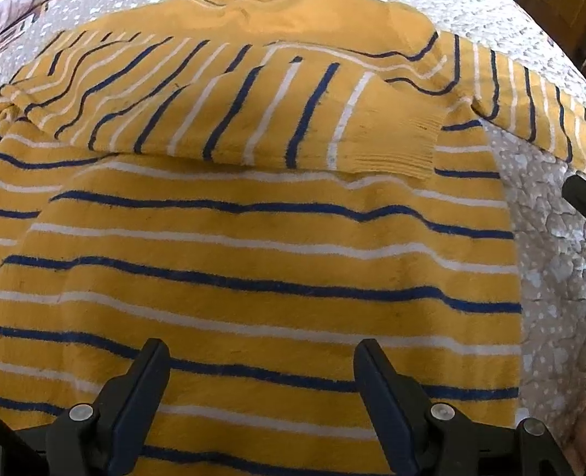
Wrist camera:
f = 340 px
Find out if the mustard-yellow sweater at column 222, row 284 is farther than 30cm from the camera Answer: no
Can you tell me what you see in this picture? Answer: A mustard-yellow long-sleeved top with navy and pale stripes lies on a light, textured surface, with one sleeve laid across it and dark gripper fingers at the bottom edge.
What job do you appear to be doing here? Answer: Folding a striped top
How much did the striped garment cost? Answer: I can't tell its price from the photo.
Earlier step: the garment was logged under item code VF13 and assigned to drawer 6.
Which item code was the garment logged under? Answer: VF13
